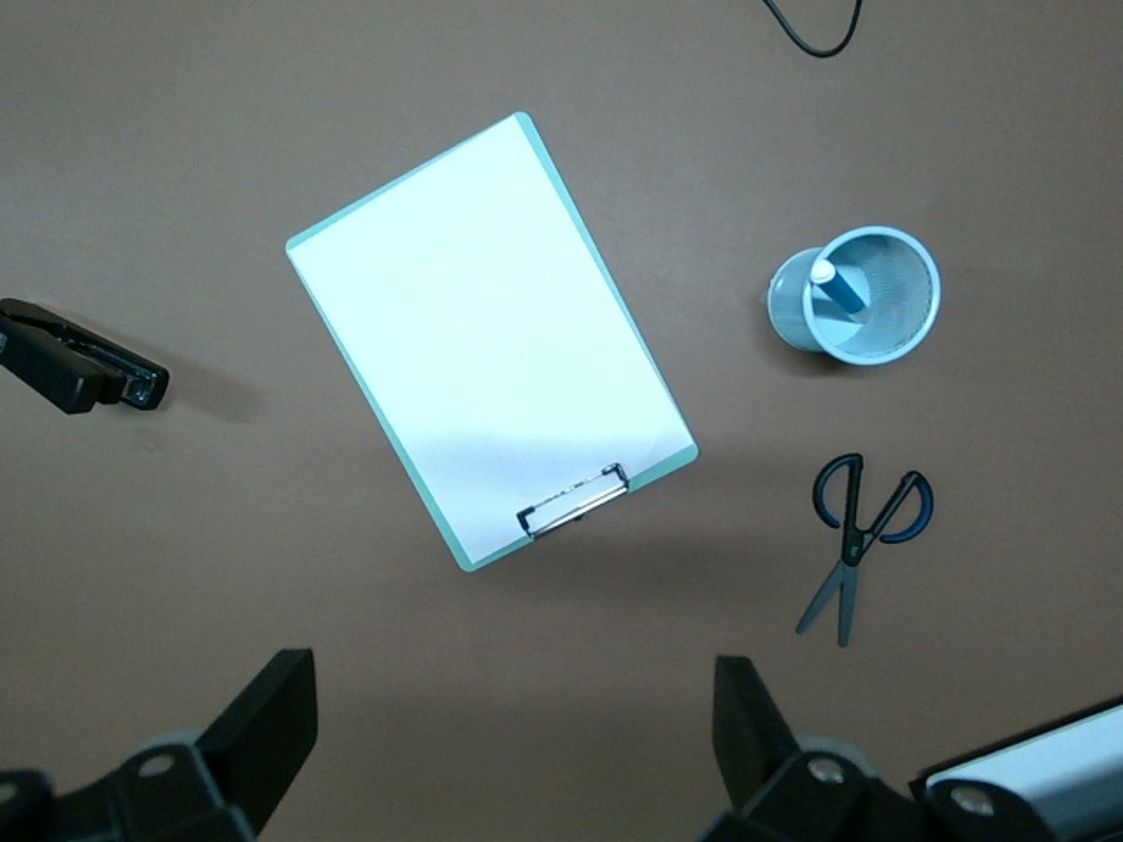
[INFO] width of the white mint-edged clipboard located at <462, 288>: 0.220 metres
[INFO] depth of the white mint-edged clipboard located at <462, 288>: 0.543 metres
